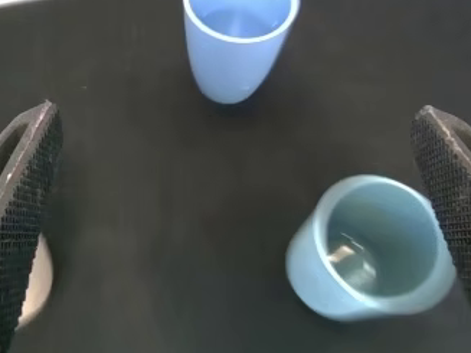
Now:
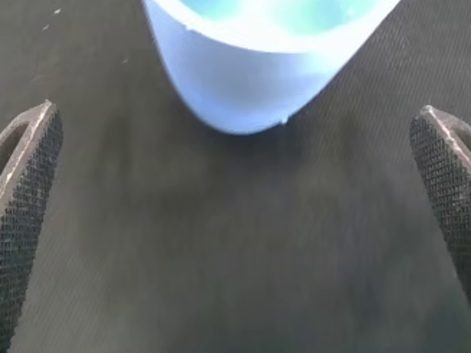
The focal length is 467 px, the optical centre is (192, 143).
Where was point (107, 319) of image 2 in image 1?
[141, 182]
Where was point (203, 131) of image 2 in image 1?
[205, 100]
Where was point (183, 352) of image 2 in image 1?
[178, 203]
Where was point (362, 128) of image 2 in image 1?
[290, 109]
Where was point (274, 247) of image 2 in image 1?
[233, 160]
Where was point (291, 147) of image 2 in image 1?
[250, 113]
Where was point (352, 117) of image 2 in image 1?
[286, 103]
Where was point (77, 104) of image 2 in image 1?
[139, 77]
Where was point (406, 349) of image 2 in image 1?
[294, 217]
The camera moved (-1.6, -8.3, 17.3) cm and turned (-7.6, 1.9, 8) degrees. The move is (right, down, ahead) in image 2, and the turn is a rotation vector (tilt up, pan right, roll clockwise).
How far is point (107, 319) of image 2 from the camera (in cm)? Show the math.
Match in image 1: (141, 182)
Lens distortion: small
With the camera's turn undone = (141, 182) rotated by (7.6, -1.9, -8) degrees = (127, 128)
Disparity in y = 128 - 319 = -191 px
Pixels from centre = 128 - 143 = -15 px
Depth = (focal length × move down - pixels from centre × move ahead) / disparity = (467 × (-8.3) - (-15) × 17.3) / (-191) = (-3876.1 - (-259.5)) / (-191) = -3616.6 / (-191) = 18.9 cm
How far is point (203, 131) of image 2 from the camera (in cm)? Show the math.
Match in image 1: (205, 100)
Lens distortion: small
With the camera's turn undone = (205, 100) rotated by (7.6, -1.9, -8) degrees = (179, 36)
Disparity in y = 36 - 131 = -95 px
Pixels from centre = 36 - 143 = -107 px
Depth = (focal length × move down - pixels from centre × move ahead) / disparity = (467 × (-8.3) - (-107) × 17.3) / (-95) = (-3876.1 - (-1851.1)) / (-95) = -2025 / (-95) = 21.3 cm
